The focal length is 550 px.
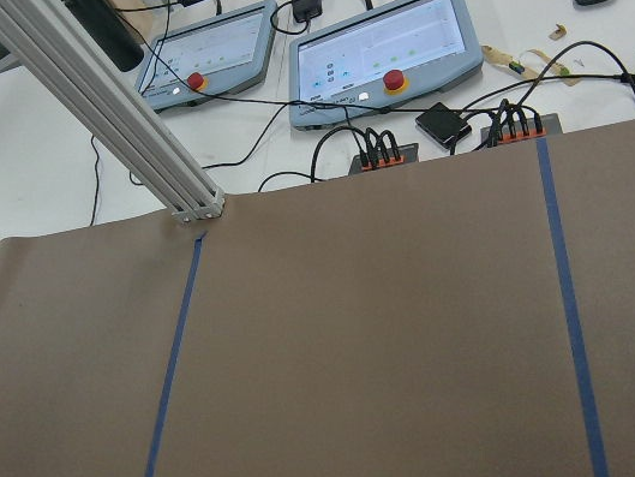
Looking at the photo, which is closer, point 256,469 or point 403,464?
point 403,464

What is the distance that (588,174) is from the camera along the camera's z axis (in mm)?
528

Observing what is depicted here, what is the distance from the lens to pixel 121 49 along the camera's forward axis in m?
1.167

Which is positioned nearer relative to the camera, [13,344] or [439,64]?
[13,344]

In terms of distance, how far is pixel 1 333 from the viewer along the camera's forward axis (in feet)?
2.399

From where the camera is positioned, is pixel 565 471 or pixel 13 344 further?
pixel 13 344

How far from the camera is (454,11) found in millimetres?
835

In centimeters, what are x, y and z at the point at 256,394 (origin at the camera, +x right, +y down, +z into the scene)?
(-5.9, 15.1, 54.0)

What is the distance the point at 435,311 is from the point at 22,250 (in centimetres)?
61.9

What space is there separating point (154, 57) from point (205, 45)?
0.125 m

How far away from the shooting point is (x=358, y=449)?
1.555ft

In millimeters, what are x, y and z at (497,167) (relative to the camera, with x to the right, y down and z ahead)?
(184, -73, 571)

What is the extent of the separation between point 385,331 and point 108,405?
0.315 meters

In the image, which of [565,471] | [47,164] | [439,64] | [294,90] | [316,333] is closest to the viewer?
[565,471]

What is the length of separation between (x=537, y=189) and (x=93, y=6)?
0.954 metres

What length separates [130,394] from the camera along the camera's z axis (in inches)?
23.49

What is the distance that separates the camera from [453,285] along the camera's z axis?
521 mm

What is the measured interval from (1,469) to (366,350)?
1.417 ft

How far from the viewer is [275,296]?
0.593 m

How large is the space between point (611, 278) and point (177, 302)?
17.55 inches

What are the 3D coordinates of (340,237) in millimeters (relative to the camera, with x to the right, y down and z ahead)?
(25, -1, 602)

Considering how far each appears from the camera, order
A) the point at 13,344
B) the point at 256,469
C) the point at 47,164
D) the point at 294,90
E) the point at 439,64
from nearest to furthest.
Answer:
1. the point at 256,469
2. the point at 13,344
3. the point at 439,64
4. the point at 294,90
5. the point at 47,164

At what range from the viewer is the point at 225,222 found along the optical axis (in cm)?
67.8
